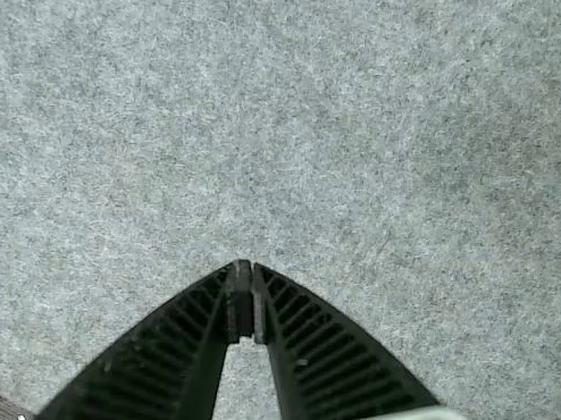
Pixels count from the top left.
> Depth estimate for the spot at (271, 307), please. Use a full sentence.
The distance from the camera to the spot at (271, 307) is 11.6 cm.
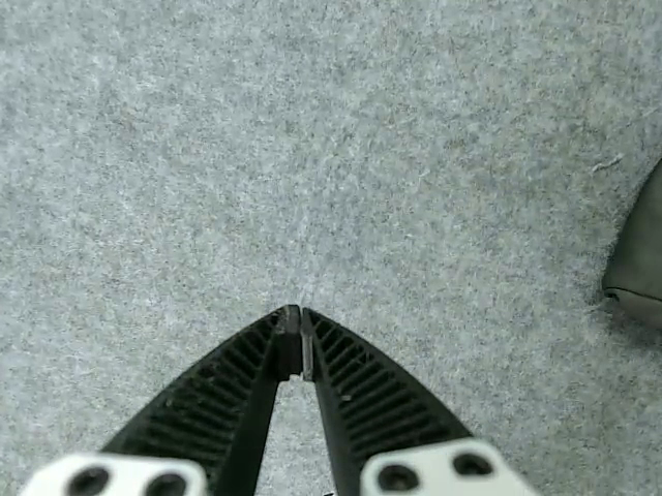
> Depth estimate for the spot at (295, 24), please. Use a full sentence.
The distance from the camera to the spot at (295, 24) is 24.0 cm.
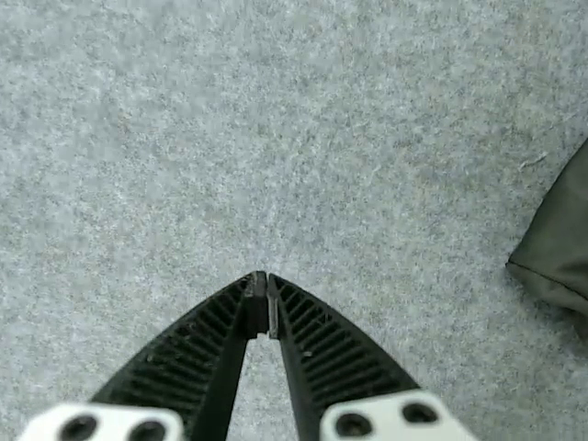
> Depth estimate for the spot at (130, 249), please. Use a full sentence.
The distance from the camera to the spot at (130, 249) is 27.3 cm.
